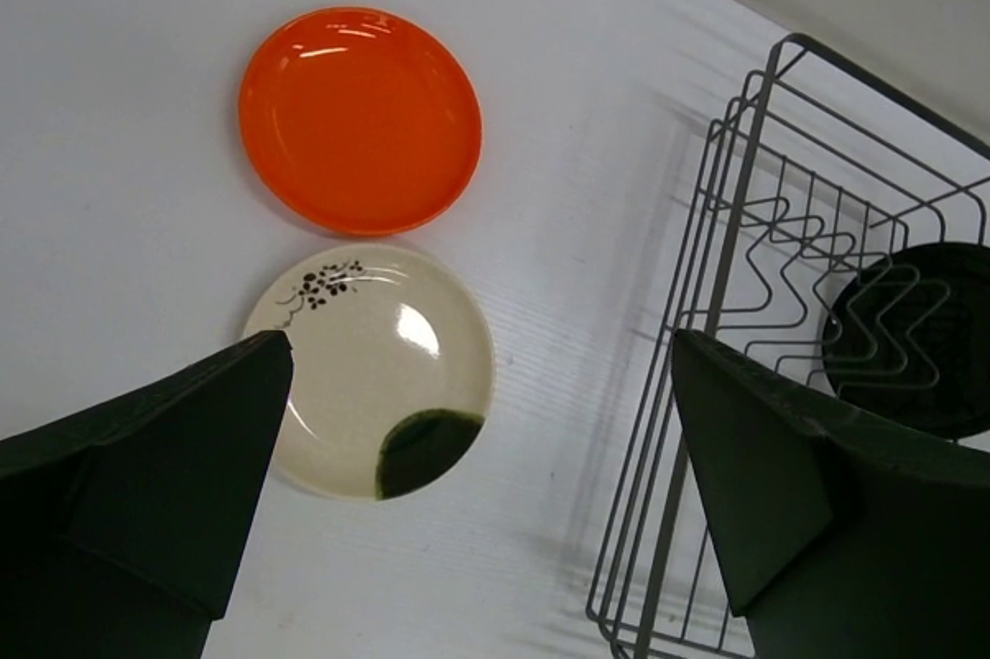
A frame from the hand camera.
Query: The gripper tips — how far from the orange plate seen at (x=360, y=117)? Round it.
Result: 30 centimeters
